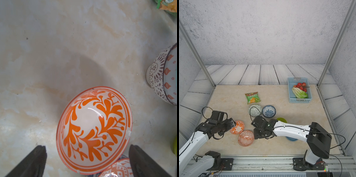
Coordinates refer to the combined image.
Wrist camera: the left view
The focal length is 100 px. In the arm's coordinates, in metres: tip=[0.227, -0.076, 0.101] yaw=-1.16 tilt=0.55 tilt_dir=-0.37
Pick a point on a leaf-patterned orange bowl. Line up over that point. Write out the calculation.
Leaf-patterned orange bowl: at (93, 129)
Going straight down, the gripper lands at: (61, 114)
Gap right in the image ≈ 0.052 m
Gap up in the image ≈ -0.027 m
Image right, in the arm's axes = (cos(yaw), sin(yaw)) = (cos(-1.16), sin(-1.16)) = (0.399, -0.917)
Image up, in the arm's axes = (-sin(yaw), cos(yaw)) = (0.917, 0.399)
Move = gap right × image right + gap up × image up = 0.052 × (0.399, -0.917) + (-0.027) × (0.917, 0.399) = (-0.004, -0.058) m
Target = tip + move = (0.227, -0.076) + (-0.004, -0.058) = (0.223, -0.134) m
Length of the move = √((-0.004)² + (-0.058)²) = 0.058 m
Lined up already (within 0.02 m)? 0.058 ≥ 0.02, so no
